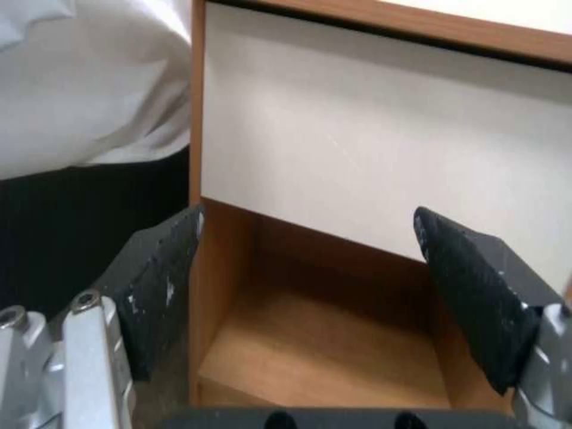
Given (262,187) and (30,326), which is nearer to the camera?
(30,326)

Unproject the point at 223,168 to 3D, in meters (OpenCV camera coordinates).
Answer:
(-0.065, -0.034, 0.306)

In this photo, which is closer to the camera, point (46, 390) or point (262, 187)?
point (46, 390)

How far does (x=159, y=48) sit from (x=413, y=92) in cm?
25.9

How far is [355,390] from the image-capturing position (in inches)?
16.72

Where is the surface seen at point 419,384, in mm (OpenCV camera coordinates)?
(211, 203, 449)

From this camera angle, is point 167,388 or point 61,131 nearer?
point 61,131

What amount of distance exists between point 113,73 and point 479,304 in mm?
300

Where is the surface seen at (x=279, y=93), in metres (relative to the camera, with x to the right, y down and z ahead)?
(-0.005, -0.083, 0.270)

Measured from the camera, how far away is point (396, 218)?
0.912ft

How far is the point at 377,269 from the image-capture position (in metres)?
0.633

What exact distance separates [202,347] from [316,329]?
0.198m

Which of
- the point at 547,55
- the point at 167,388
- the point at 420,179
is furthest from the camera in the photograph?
the point at 167,388

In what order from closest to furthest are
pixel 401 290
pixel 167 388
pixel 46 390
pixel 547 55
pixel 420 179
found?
pixel 46 390 → pixel 547 55 → pixel 420 179 → pixel 167 388 → pixel 401 290

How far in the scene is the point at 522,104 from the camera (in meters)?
0.228

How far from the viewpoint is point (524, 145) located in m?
0.237

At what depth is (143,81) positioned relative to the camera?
29.9 centimetres

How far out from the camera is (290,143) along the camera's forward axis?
0.921 ft

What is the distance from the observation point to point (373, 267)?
0.634 meters

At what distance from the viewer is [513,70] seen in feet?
0.730

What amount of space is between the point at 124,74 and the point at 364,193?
244 millimetres

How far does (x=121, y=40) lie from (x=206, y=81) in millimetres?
79

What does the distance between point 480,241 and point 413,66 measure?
0.181 meters
